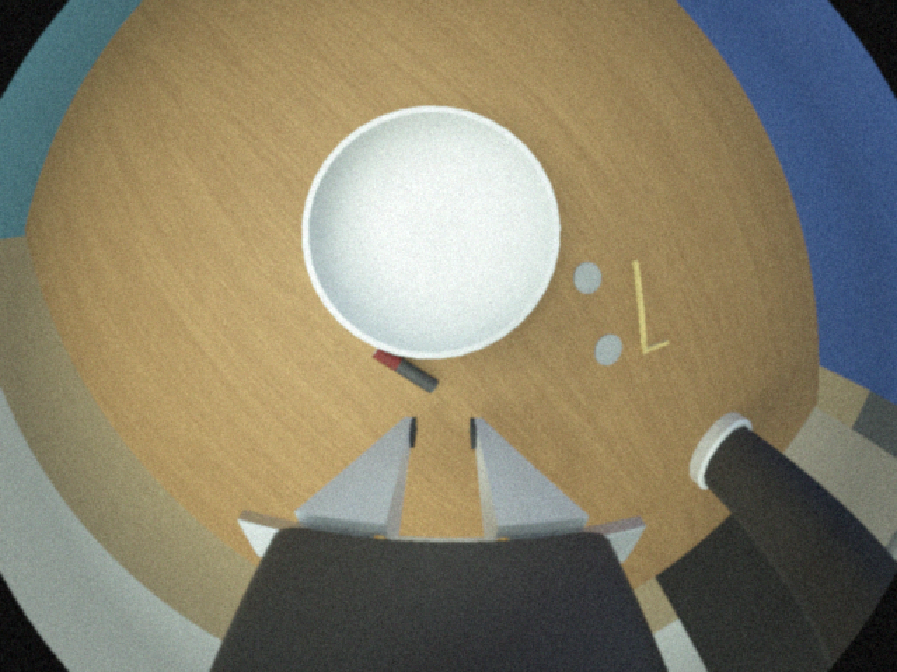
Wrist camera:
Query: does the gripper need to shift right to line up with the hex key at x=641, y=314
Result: Yes.
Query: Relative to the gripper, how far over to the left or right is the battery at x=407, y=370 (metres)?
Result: 0.022 left
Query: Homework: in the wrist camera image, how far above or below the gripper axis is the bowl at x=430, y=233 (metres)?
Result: 0.097 up
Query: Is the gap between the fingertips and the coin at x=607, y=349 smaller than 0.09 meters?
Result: No.
